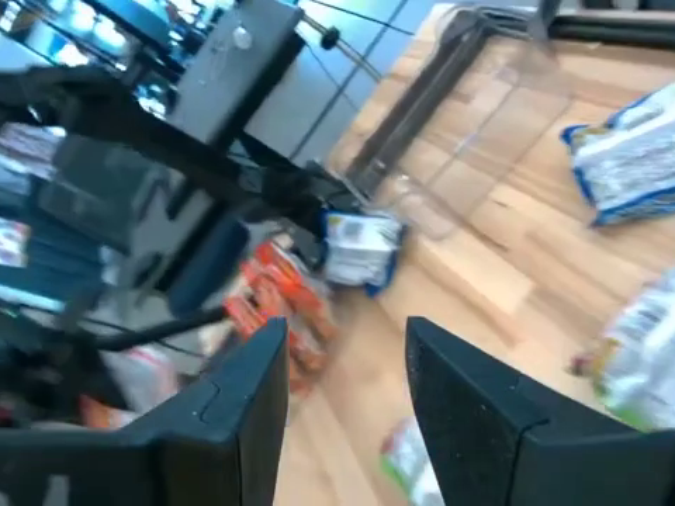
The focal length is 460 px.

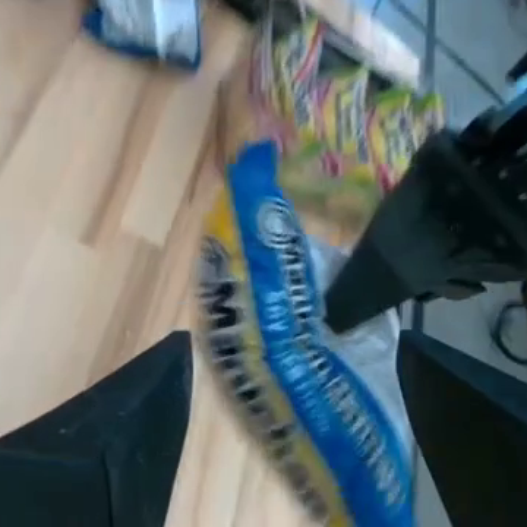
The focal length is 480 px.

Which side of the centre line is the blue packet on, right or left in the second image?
left
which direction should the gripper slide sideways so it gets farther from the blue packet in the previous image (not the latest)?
left
